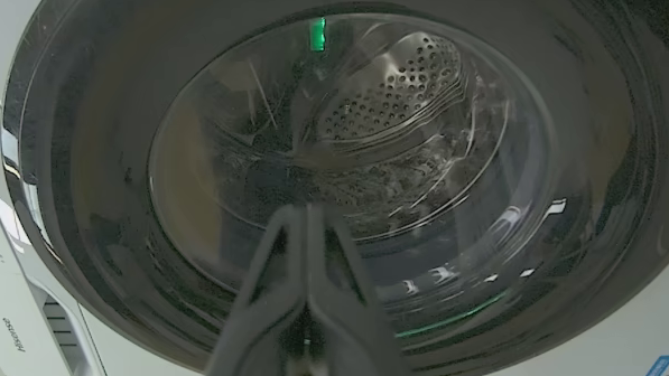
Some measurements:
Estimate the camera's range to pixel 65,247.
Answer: 39.7 cm
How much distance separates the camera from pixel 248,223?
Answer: 47.7 cm
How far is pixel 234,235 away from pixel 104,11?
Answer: 24.0 cm
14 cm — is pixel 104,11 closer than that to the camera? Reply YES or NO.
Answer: NO
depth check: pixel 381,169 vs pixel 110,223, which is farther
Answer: pixel 381,169
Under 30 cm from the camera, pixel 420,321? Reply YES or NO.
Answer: NO
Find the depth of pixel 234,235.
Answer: 47.7 cm
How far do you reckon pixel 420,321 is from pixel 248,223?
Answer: 18.7 cm
